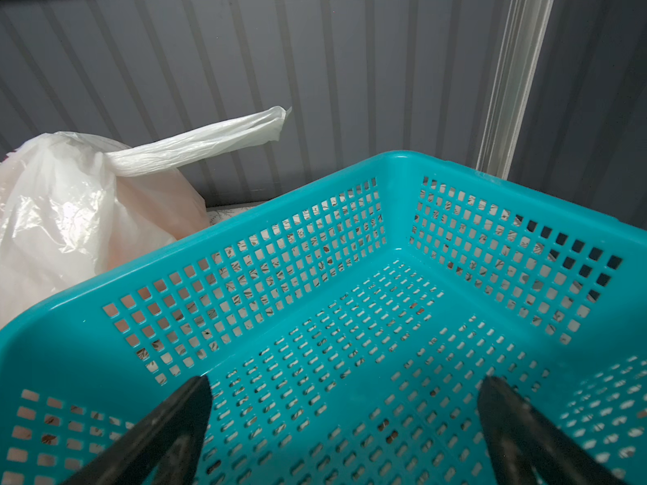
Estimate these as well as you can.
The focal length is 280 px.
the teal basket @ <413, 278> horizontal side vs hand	Right.
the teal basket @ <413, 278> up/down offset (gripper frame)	3 inches down.
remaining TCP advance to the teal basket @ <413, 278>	7 inches.
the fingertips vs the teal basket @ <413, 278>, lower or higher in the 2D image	Lower.
